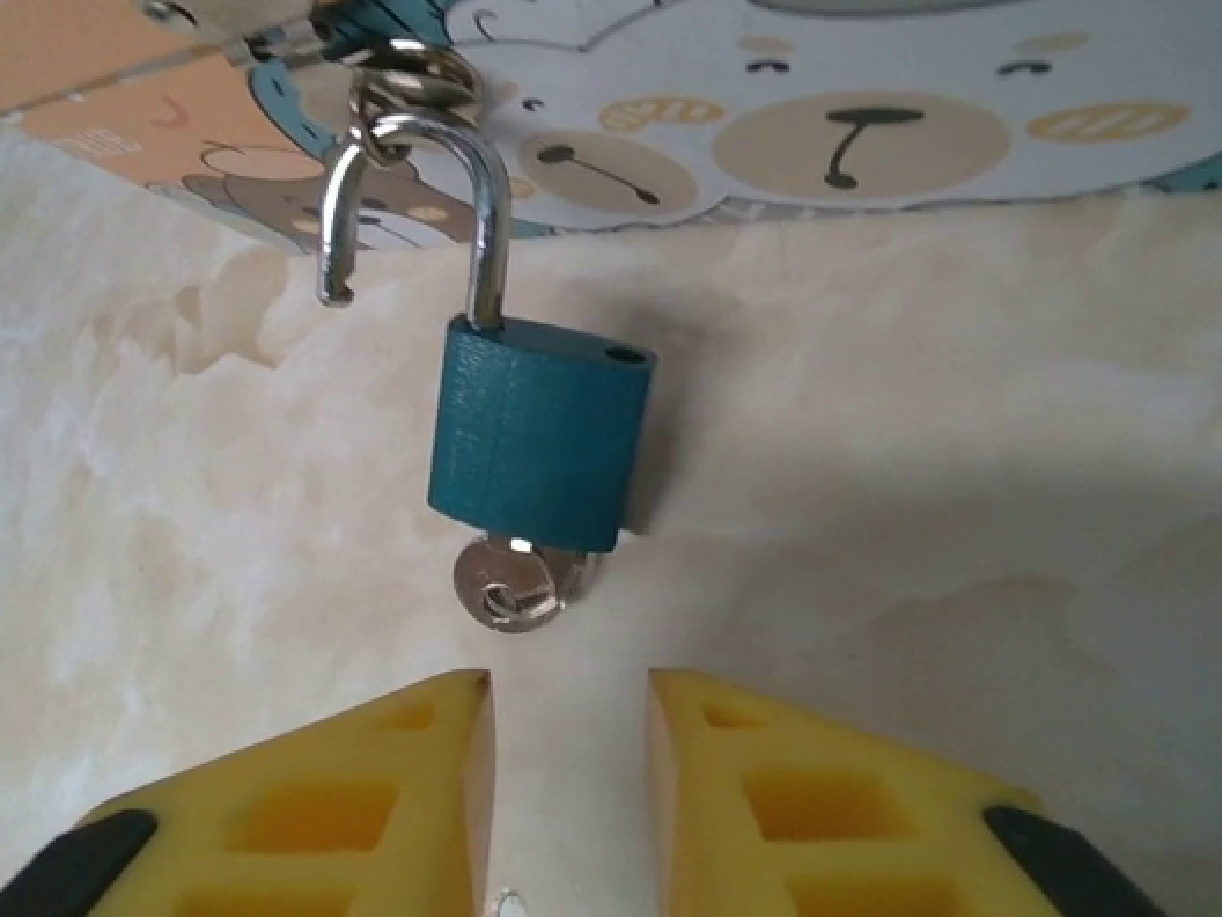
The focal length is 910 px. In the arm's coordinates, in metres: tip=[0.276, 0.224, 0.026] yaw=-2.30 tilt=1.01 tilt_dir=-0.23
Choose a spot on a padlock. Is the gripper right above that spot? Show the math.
Padlock: at (538, 436)
Spot straight below the gripper: (656, 717)
Gap right in the picture ≈ -0.001 m
Gap up in the picture ≈ 0.028 m
Picture right, in the arm's axes = (cos(yaw), sin(yaw)) = (cos(-2.30), sin(-2.30)) = (-0.666, -0.746)
Picture up, in the arm's axes = (-sin(yaw), cos(yaw)) = (0.746, -0.666)
Move = gap right · picture right + gap up · picture up = -0.001 · (-0.666, -0.746) + 0.028 · (0.746, -0.666) = (0.022, -0.018) m
Target = tip + move = (0.276, 0.224) + (0.022, -0.018) = (0.298, 0.206) m
Length of the move = √(0.022² + (-0.018)²) = 0.028 m
Lined up (within 0.02 m)? 0.028 ≥ 0.02, so no
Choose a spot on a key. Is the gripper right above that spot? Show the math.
Key: at (514, 582)
Spot straight below the gripper: (656, 717)
Gap right in the picture ≈ -0.016 m
Gap up in the picture ≈ 0.016 m
Picture right, in the arm's axes = (cos(yaw), sin(yaw)) = (cos(-2.30), sin(-2.30)) = (-0.666, -0.746)
Picture up, in the arm's axes = (-sin(yaw), cos(yaw)) = (0.746, -0.666)
Move = gap right · picture right + gap up · picture up = -0.016 · (-0.666, -0.746) + 0.016 · (0.746, -0.666) = (0.023, 0.001) m
Target = tip + move = (0.276, 0.224) + (0.023, 0.001) = (0.299, 0.225) m
Length of the move = √(0.023² + 0.001²) = 0.023 m
Lined up (within 0.02 m)? 0.023 ≥ 0.02, so no
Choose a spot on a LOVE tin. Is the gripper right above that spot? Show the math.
LOVE tin: at (936, 61)
Spot straight below the gripper: (656, 717)
Gap right in the picture ≈ 0.049 m
Gap up in the picture ≈ 0.049 m
Picture right, in the arm's axes = (cos(yaw), sin(yaw)) = (cos(-2.30), sin(-2.30)) = (-0.666, -0.746)
Picture up, in the arm's axes = (-sin(yaw), cos(yaw)) = (0.746, -0.666)
Move = gap right · picture right + gap up · picture up = 0.049 · (-0.666, -0.746) + 0.049 · (0.746, -0.666) = (0.004, -0.069) m
Target = tip + move = (0.276, 0.224) + (0.004, -0.069) = (0.280, 0.155) m
Length of the move = √(0.004² + (-0.069)²) = 0.069 m
Lined up (within 0.02 m)? 0.069 ≥ 0.02, so no
